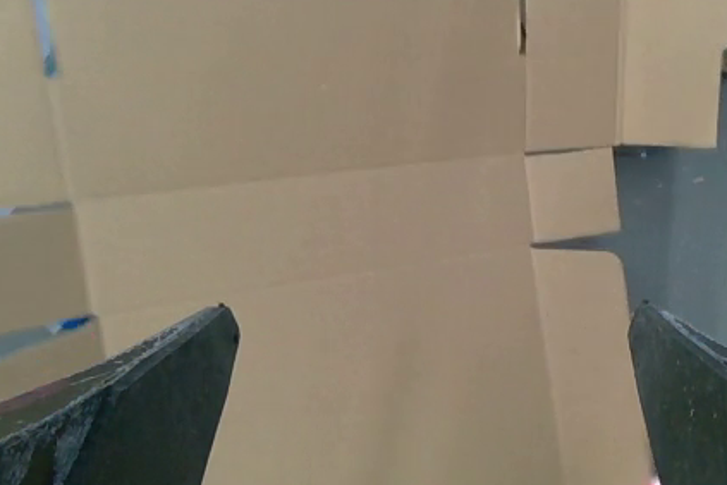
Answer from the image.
How far must the end effector move forward until its tips are level with the cardboard at pixel 294,122? Roughly is fine. Tell me briefly.

About 199 millimeters, forward only.

Find the left/right offset of the cardboard at pixel 294,122 relative to the tips of the gripper. Roughly is fine. Tell me briefly.

Roughly 79 millimeters to the left.

